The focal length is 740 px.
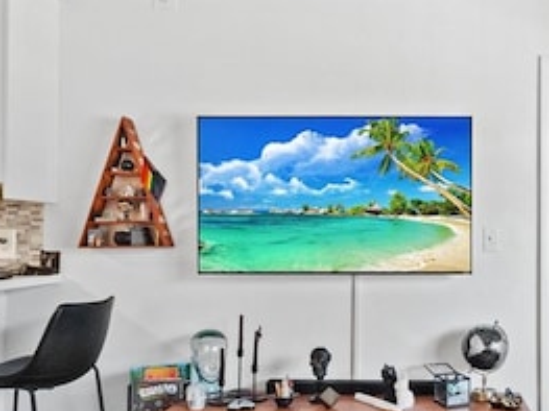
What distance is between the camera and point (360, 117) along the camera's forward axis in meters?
3.32

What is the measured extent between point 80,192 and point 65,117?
362 mm

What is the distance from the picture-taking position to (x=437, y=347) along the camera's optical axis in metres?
3.33

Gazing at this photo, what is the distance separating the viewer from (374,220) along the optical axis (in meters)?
3.28

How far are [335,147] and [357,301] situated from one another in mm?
717

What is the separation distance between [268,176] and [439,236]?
0.82 metres

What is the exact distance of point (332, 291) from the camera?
3.38 meters

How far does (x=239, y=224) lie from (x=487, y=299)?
1.19 meters

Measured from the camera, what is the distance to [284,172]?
10.9 ft

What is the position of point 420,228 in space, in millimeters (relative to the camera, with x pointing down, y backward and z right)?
(104, -3259, 659)

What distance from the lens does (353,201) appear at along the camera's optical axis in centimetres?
329

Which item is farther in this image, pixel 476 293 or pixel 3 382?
pixel 476 293

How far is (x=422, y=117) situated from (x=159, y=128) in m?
1.22

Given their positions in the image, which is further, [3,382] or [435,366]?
[435,366]

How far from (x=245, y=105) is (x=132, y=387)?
54.1 inches

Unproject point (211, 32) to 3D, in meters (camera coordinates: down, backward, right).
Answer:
(-0.81, -3.49, -0.29)

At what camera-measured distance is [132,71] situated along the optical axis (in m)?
3.52

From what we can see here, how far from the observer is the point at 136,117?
3504 millimetres

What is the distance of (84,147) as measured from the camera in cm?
352

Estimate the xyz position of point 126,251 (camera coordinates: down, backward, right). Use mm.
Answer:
(217, -3481, -684)

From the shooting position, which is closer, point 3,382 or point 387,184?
point 3,382
